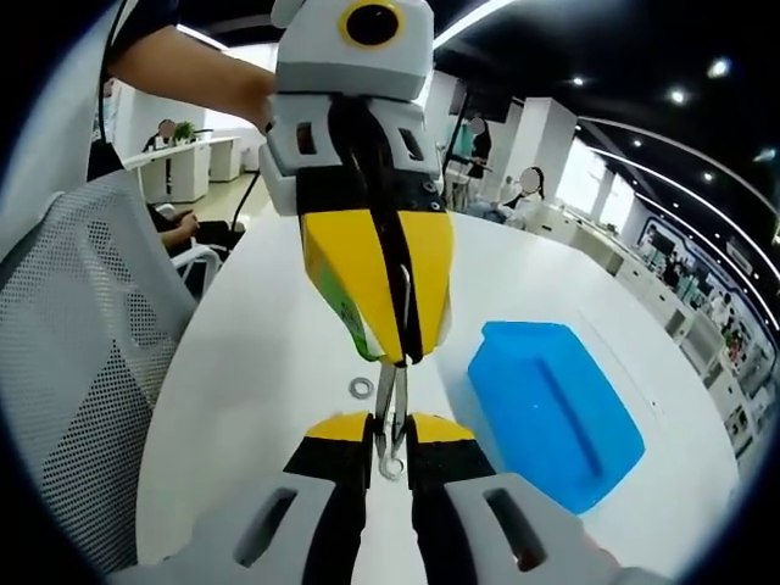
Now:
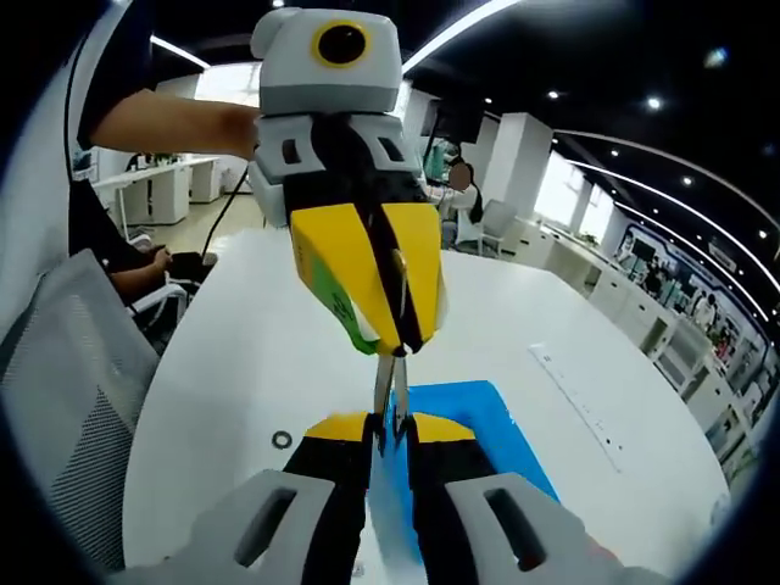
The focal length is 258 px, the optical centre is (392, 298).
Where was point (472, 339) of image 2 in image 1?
[528, 298]
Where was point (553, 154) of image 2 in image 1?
[576, 141]
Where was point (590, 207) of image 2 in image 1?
[611, 197]
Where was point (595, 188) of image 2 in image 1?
[616, 177]
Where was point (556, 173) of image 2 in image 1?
[578, 160]
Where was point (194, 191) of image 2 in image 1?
[213, 170]
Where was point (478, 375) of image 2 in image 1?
hidden
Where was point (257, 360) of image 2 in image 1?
[321, 303]
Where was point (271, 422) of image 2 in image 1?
[346, 368]
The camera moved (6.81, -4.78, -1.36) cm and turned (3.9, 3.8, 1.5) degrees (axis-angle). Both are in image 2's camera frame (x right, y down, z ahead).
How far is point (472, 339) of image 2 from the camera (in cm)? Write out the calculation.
Same point in image 1: (528, 298)
Lens distortion: too large to triangulate
Depth ~ 41.4 cm
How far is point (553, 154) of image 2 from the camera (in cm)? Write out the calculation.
Same point in image 1: (576, 141)
Lens distortion: too large to triangulate
Depth ~ 371.4 cm
